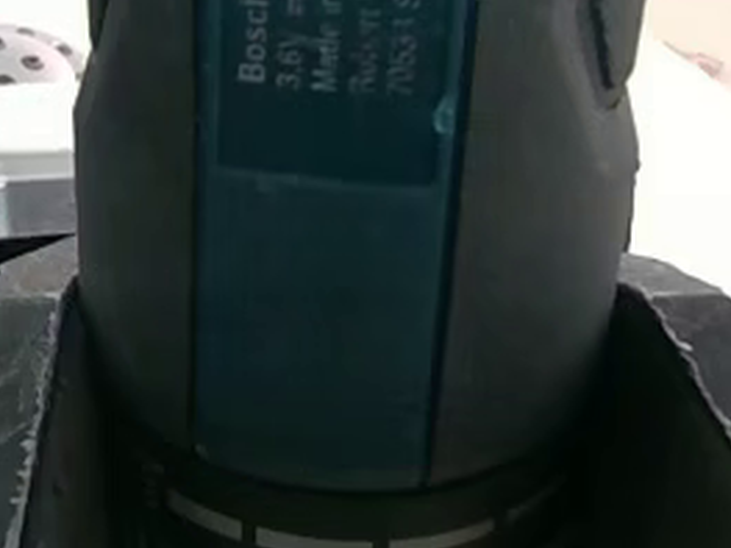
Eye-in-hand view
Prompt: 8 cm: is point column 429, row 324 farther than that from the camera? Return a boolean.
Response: False

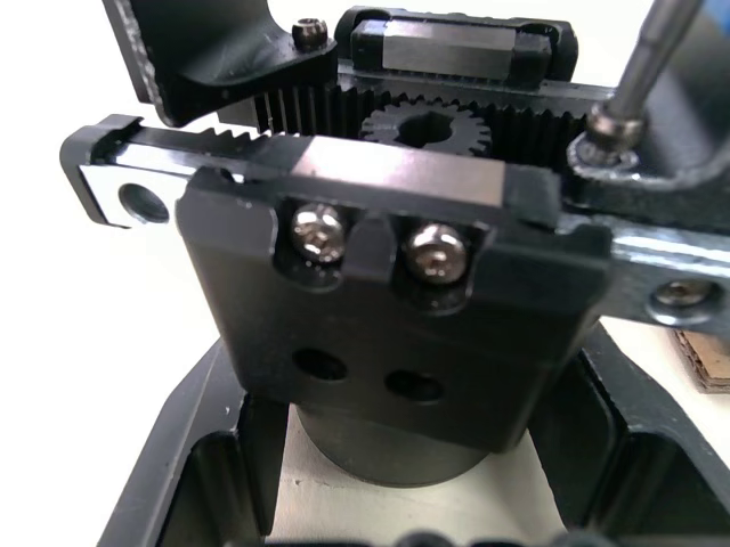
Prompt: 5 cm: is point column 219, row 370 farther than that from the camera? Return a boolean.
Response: True

